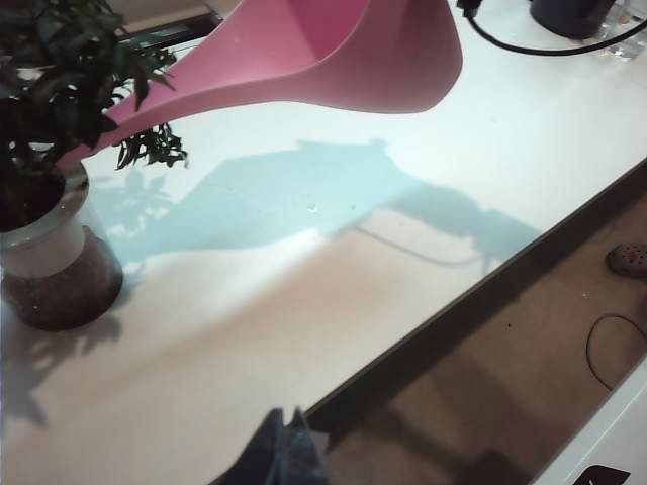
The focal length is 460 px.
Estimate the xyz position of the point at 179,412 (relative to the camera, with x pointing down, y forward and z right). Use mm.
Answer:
(144, 393, -130)

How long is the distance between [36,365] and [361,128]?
1.534 feet

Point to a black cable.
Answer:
[537,52]

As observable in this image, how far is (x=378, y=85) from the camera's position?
35.7cm

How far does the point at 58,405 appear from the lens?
0.385 m

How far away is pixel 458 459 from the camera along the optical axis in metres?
1.087

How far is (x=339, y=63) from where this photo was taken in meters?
0.326

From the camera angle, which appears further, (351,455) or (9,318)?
(351,455)

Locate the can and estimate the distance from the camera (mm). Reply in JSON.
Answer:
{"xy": [335, 61], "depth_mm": 323}

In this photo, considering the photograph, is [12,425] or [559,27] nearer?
[12,425]

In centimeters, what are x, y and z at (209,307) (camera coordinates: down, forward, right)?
(6.3, 45.4, -12.1)

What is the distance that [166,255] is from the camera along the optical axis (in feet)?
1.589

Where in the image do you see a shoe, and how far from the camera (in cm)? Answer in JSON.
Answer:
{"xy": [629, 260], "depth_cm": 145.1}

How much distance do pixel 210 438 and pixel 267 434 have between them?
329 mm

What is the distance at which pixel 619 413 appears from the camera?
446 mm

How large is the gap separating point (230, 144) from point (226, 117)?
54 mm

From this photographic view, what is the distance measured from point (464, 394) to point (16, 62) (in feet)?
3.865

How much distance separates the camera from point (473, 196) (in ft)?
1.925

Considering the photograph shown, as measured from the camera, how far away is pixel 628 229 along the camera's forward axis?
1587 millimetres

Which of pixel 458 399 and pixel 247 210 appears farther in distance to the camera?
pixel 458 399

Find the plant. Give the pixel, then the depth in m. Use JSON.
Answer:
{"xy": [51, 92], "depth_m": 0.214}
